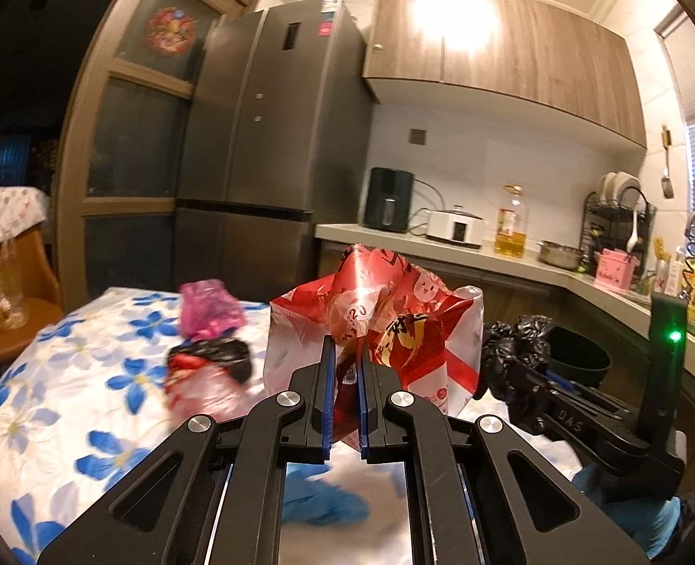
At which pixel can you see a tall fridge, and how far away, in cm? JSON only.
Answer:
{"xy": [273, 162], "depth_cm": 96.4}

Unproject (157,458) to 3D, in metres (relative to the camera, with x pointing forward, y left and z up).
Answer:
(0.050, 0.047, -0.045)

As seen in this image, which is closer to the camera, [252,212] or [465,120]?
[252,212]

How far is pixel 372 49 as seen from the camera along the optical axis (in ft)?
3.477

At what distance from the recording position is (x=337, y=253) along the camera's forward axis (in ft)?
3.624

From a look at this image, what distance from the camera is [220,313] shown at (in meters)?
0.421

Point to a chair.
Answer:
(38, 276)

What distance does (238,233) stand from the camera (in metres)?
1.070

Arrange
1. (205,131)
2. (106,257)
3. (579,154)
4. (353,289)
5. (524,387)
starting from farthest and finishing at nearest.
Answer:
(579,154)
(205,131)
(106,257)
(524,387)
(353,289)

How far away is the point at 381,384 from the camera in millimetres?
91

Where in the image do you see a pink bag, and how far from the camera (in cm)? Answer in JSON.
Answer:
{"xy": [210, 311], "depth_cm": 40.4}

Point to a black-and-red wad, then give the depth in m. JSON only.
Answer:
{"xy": [208, 370], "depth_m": 0.231}

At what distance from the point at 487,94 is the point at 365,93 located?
626 mm

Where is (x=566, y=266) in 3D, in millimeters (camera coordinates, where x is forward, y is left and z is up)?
(1093, -1063, 70)

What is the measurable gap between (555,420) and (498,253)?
1.275 m

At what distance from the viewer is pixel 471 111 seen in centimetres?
126.6

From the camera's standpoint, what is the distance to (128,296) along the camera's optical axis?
49.5 cm

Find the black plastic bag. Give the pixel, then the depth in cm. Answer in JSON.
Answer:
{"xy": [519, 351], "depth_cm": 22.1}

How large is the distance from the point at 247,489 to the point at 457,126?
67.50 inches

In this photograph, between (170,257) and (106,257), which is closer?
(106,257)

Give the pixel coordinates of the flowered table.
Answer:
(66, 398)

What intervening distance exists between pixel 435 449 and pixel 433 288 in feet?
0.350

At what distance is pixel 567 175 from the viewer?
1.194 meters
